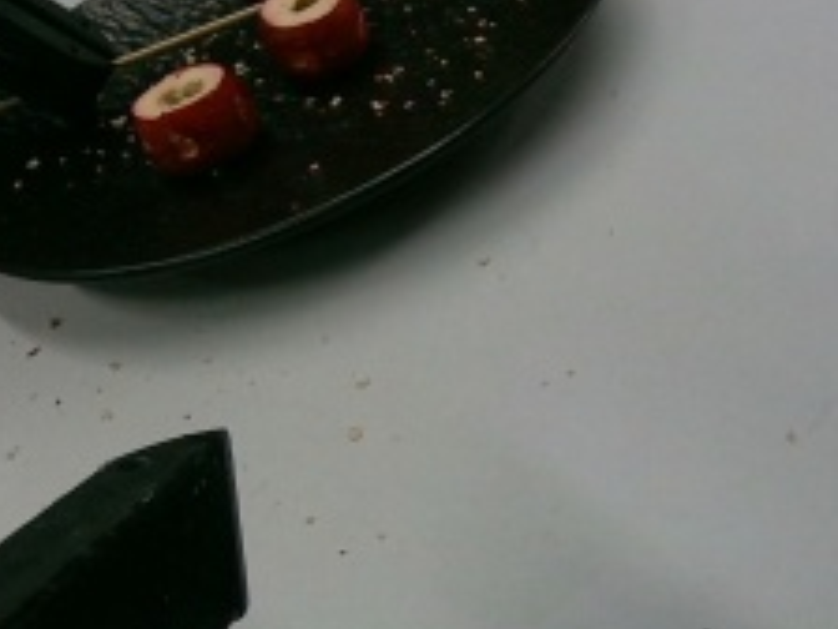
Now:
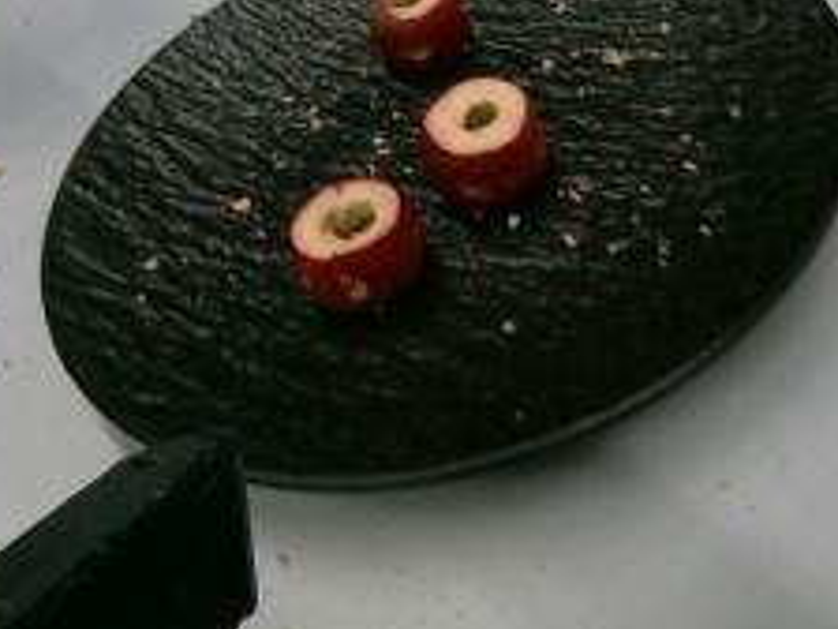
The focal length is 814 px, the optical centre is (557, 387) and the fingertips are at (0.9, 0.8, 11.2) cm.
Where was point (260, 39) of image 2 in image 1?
[151, 5]
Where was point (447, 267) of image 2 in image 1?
[277, 138]
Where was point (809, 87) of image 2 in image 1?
out of view
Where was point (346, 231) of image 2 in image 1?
[179, 98]
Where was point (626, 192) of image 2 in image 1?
[428, 68]
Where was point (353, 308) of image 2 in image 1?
[187, 169]
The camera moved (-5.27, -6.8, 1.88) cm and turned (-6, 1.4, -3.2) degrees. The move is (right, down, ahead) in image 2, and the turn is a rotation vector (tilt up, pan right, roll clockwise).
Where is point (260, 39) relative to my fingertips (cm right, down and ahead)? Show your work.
Same point in image 1: (151, 5)
Lens distortion: small
Without the rotation = (151, 5) rotated by (6, -1.4, 3.2) degrees = (127, -136)
Disparity in y = -136 - 39 = -175 px
Pixels from centre = -136 - 387 = -523 px
Depth = (focal length * move down - pixels from centre * move ahead) / disparity = (814 * (-6.8) - (-523) * 1.88) / (-175) = (-5535.2 - (-983.24)) / (-175) = -4551.96 / (-175) = 26.0 cm
Right of the camera: about -9.6 cm
Down from the camera: about -11.3 cm
Offset = (right, down, depth) - fingertips = (-9.6, -11.3, 26.0) - (0.9, 0.8, 11.2) = (-10.5, -12.1, 14.8) cm
Between the fingers? no
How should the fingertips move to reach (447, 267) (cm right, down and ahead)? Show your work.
Same point in image 1: (277, 138)
Lens distortion: small
Without the rotation = (277, 138) rotated by (6, -1.4, 3.2) degrees = (260, 22)
Disparity in y = 22 - 267 = -245 px
Pixels from centre = 22 - 387 = -365 px
Depth = (focal length * move down - pixels from centre * move ahead) / disparity = (814 * (-6.8) - (-365) * 1.88) / (-245) = (-5535.2 - (-686.2)) / (-245) = -4849 / (-245) = 19.8 cm
Right of the camera = (x - centre x) * depth / focal length = (447 - 557) * 19.8 / 814 = -2.7 cm
Down from the camera = (y - centre y) * depth / focal length = (267 - 387) * 19.8 / 814 = -2.9 cm
Offset = (right, down, depth) - fingertips = (-2.7, -2.9, 19.8) - (0.9, 0.8, 11.2) = (-3.6, -3.7, 8.6) cm
Between the fingers? no
